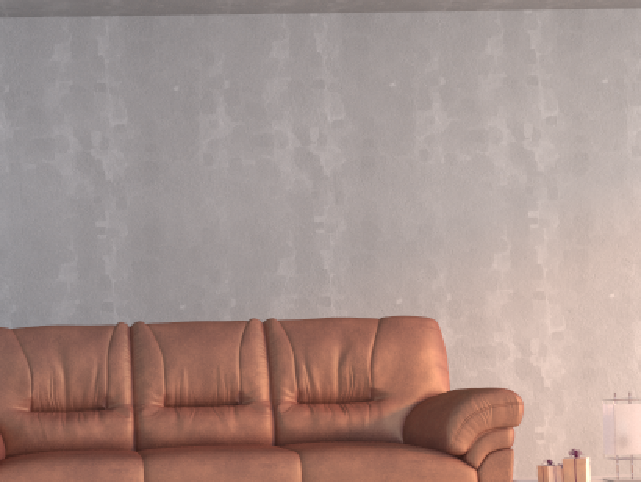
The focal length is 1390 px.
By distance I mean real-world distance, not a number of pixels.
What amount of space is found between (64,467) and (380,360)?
1.51m

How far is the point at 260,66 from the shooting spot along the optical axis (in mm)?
6802

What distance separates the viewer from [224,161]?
22.1 ft

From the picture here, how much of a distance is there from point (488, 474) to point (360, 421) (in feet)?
2.31

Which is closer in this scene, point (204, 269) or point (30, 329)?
point (30, 329)

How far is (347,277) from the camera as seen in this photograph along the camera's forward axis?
6773 millimetres

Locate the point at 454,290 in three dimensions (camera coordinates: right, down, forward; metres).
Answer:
(0.64, 0.24, 6.86)

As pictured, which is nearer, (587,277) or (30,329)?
(30,329)

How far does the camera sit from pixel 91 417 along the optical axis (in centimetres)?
540

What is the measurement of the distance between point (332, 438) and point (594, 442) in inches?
74.9

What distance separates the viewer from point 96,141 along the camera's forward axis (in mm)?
6624

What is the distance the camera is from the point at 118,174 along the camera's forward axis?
6.63 meters

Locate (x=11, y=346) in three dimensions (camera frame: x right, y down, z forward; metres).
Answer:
(-1.24, 0.42, 5.50)

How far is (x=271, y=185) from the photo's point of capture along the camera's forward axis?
6.75 meters

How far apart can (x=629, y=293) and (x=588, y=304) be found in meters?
0.21

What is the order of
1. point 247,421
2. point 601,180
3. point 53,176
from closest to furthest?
point 247,421 < point 53,176 < point 601,180

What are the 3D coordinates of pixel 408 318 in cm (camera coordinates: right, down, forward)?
(37, 33, 587)

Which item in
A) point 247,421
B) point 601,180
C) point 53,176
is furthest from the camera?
point 601,180

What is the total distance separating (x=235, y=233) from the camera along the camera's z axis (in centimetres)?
670

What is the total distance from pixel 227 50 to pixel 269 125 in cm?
41

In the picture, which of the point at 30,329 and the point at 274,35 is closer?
the point at 30,329

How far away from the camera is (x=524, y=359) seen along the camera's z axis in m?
6.89

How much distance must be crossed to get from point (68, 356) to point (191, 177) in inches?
57.5
